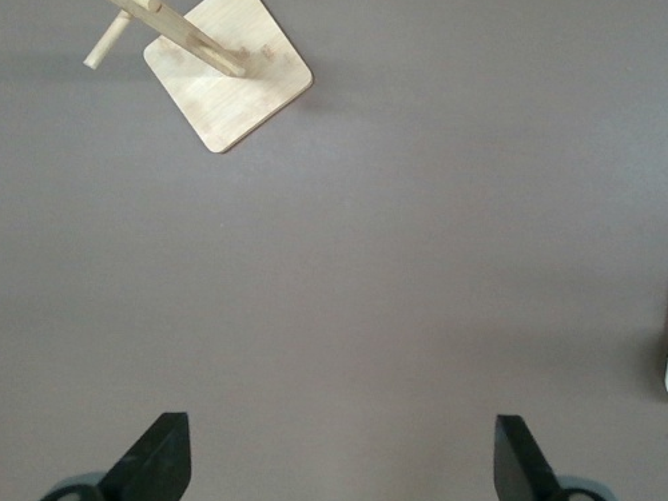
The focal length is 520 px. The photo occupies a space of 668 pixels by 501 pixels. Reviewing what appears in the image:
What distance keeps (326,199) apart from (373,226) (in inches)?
2.67

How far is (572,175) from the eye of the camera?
1.985ft

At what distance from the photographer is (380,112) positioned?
63.5cm

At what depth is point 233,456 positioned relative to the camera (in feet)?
2.335

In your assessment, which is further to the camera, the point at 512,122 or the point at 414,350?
the point at 414,350

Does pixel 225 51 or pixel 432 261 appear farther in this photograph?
pixel 432 261

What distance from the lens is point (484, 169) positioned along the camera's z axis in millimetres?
621

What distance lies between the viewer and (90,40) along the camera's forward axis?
68.5cm

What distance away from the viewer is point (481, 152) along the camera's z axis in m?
0.620

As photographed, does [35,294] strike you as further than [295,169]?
Yes

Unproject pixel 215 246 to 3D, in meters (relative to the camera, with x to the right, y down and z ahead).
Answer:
(-0.152, -0.005, 0.686)

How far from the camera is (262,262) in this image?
678 millimetres

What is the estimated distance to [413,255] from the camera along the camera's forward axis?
64.6 centimetres

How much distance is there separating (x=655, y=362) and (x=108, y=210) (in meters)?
0.726

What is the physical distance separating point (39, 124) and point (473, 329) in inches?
24.63

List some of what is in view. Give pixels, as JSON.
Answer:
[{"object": "rack", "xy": [226, 76]}]

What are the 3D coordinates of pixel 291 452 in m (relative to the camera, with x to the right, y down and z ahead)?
(-0.055, 0.269, 0.698)

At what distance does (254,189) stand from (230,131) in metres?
0.077
